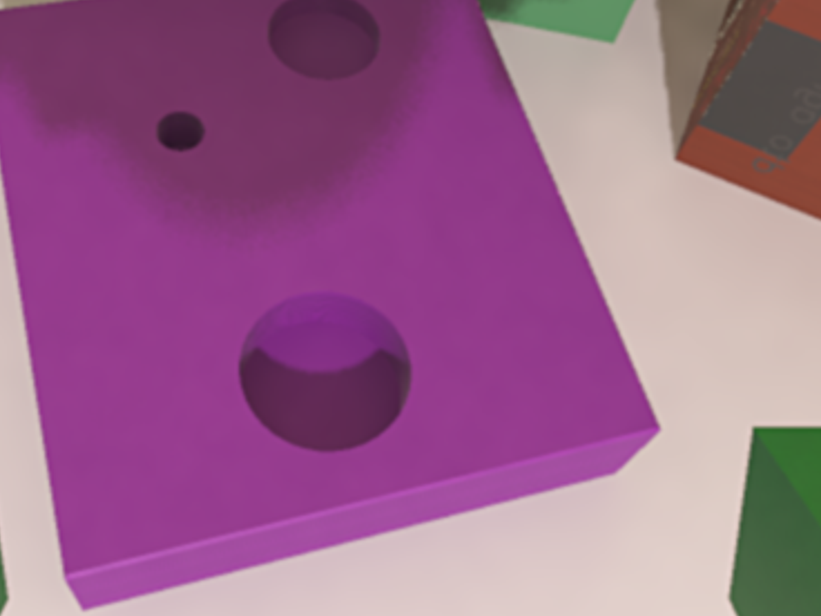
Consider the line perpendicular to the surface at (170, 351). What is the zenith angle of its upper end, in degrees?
0 degrees
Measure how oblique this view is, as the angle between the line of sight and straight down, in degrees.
28 degrees
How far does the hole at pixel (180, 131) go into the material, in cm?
1 cm
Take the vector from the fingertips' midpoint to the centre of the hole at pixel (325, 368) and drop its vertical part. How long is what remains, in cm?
4 cm
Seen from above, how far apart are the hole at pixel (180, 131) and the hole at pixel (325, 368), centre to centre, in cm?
5 cm
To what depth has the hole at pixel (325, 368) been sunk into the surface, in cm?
1 cm
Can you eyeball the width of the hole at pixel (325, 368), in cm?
3 cm
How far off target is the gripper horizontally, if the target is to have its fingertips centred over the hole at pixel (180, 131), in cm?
9 cm
